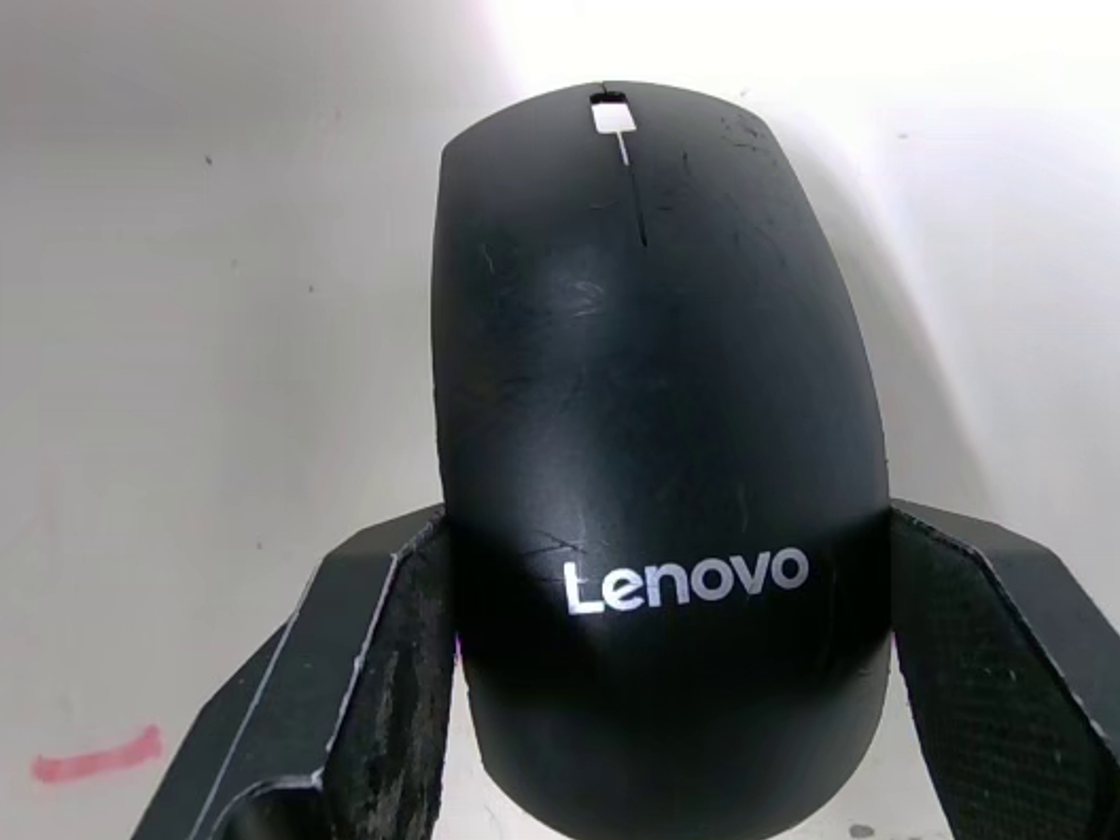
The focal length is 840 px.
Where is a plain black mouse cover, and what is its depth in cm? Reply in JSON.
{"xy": [662, 461], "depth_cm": 8.5}
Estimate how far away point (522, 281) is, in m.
0.10
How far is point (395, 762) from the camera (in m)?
0.07
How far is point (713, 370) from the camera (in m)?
0.09
